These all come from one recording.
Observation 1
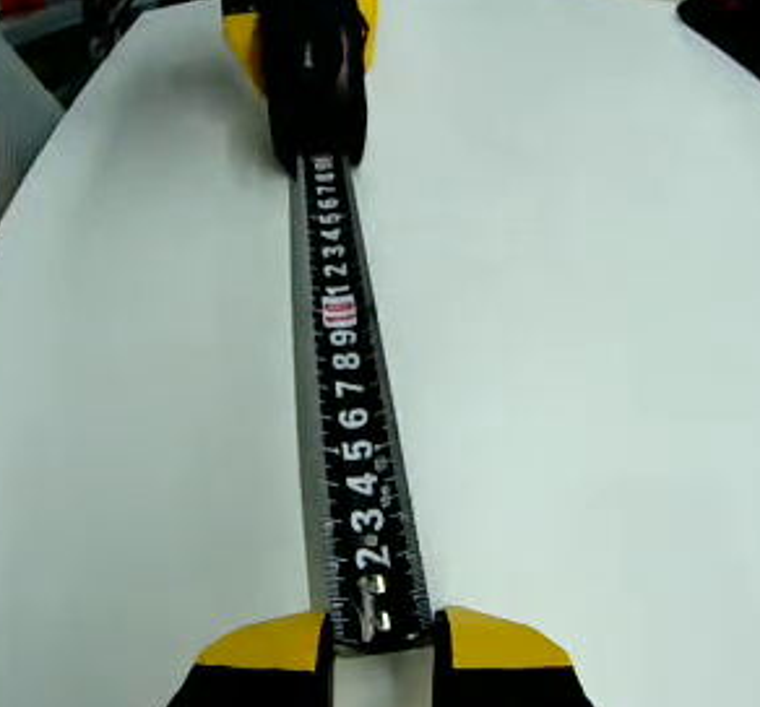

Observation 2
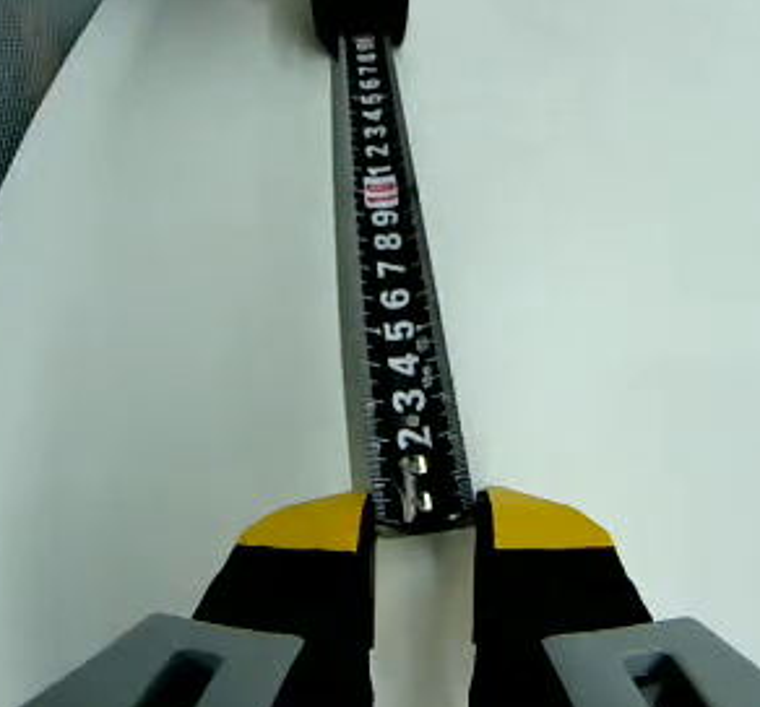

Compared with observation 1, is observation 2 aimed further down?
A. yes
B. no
A. yes
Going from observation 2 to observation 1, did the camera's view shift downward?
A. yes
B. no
B. no
